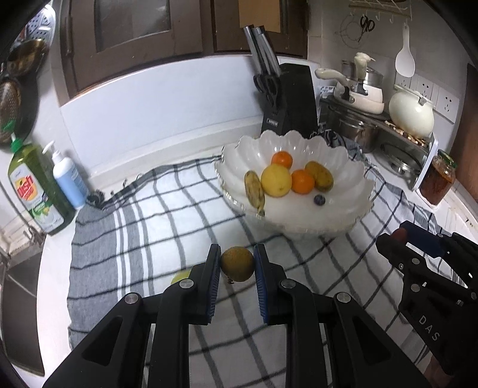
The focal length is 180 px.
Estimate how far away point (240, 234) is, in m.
0.285
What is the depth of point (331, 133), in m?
0.456
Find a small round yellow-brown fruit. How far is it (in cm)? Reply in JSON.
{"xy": [237, 263], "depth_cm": 10.6}
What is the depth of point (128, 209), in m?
0.335
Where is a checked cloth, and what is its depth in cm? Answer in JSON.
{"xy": [167, 221], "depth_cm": 30.9}
